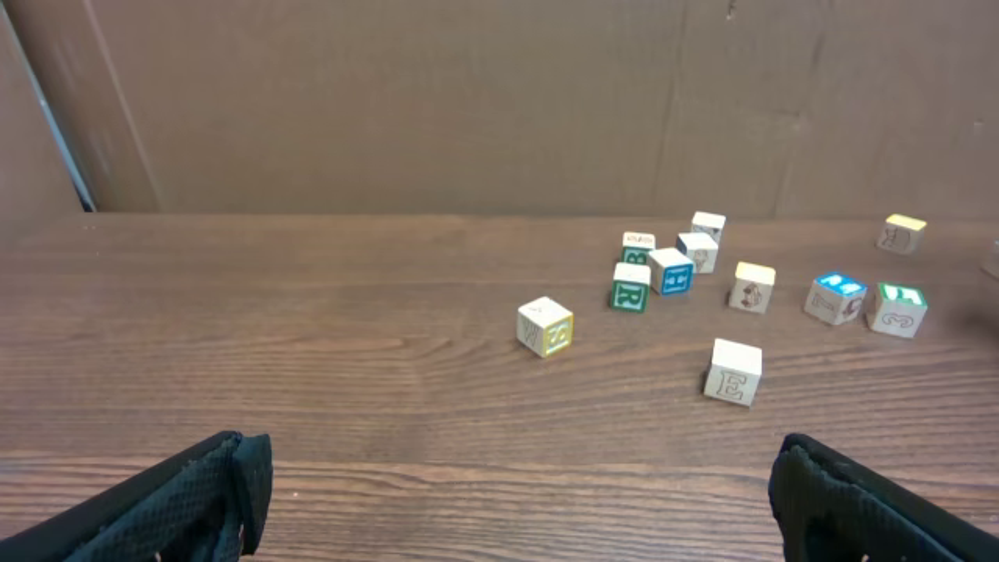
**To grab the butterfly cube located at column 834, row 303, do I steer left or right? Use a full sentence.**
In the photo, the butterfly cube located at column 834, row 303 is found to the right of the gripper.

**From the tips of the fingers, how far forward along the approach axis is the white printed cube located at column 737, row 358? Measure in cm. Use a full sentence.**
Depth-wise, along the approach, the white printed cube located at column 737, row 358 lies in front of the fingers by 21.0 cm.

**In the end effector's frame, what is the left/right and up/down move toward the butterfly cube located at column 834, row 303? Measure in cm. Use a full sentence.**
In the gripper's frame, pointing the fingers straight at the butterfly cube located at column 834, row 303 calls for a shift of 27.3 cm to the right and 12.5 cm down.

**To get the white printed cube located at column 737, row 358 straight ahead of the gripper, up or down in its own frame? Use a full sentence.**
For pointing at the white printed cube located at column 737, row 358, the required vertical shift in the end effector's frame is down.

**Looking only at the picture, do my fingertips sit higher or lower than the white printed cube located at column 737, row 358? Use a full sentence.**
In the picture, the fingertips appear lower than the white printed cube located at column 737, row 358.

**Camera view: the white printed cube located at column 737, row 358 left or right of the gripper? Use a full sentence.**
Compared with the jaws, the white printed cube located at column 737, row 358 is off to the right.

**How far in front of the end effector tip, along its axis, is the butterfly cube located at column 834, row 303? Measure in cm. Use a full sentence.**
Measured along the approach axis, the fingertips are short of the butterfly cube located at column 834, row 303 by 29.3 cm.

